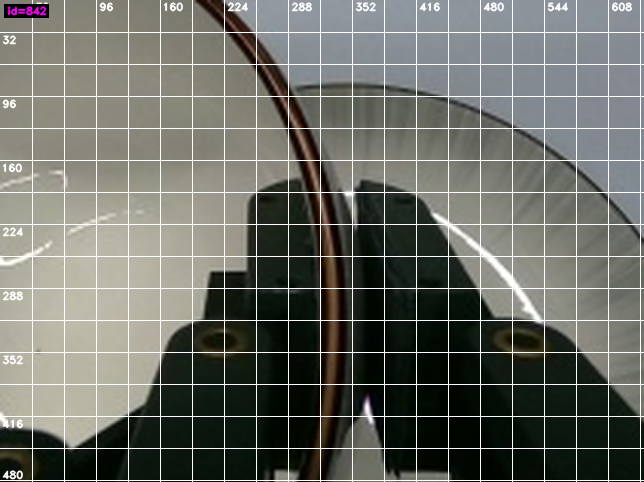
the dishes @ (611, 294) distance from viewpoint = 18 cm
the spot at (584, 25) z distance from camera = 24 cm
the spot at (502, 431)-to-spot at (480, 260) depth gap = 14 cm
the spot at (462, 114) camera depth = 20 cm
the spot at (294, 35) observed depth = 25 cm
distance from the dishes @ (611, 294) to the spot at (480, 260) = 4 cm
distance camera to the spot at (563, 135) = 22 cm
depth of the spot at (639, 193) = 21 cm
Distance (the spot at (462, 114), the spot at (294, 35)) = 9 cm
